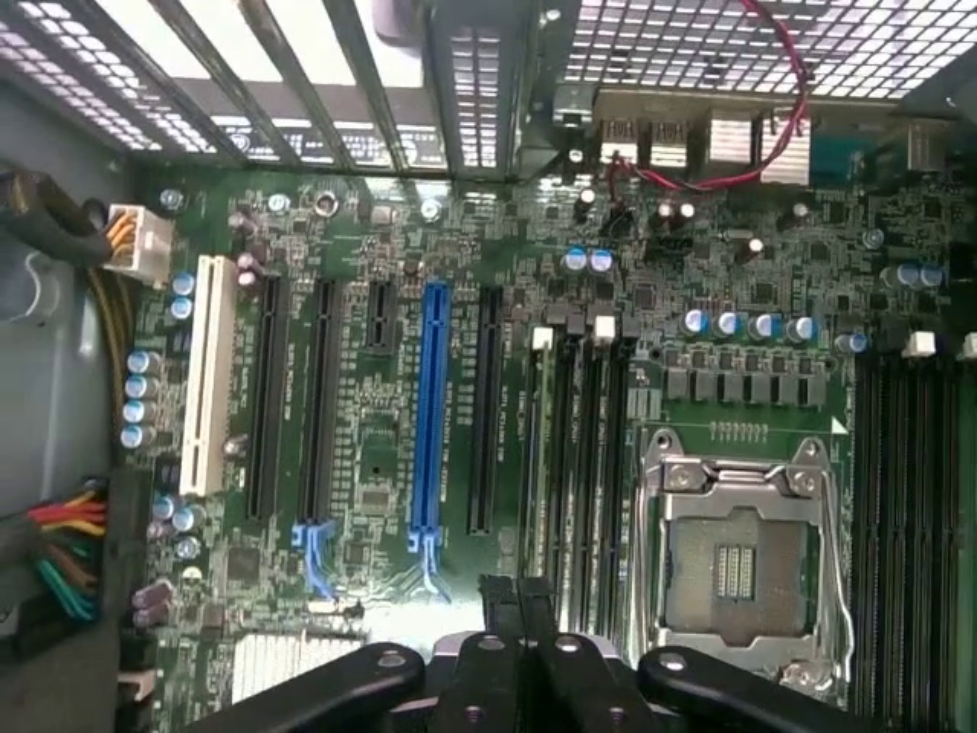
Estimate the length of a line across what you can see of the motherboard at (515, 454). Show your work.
Actual size: about 27.0 cm
Edge pixels: (131, 450), (850, 458)
Size in pixels = sqrt((850 - 131)^2 + (458 - 450)^2) = 719 px
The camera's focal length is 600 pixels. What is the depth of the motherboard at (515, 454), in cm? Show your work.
Depth = focal length * actual size / size in pixels = 600 * 27.0 / 719 = 22.5 cm
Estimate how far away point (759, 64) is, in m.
0.179
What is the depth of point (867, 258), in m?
0.229
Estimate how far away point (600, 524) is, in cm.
22.2
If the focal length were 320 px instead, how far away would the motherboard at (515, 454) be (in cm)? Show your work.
Depth = focal length * actual size / size in pixels = 320 * 27.0 / 719 = 12.0 cm
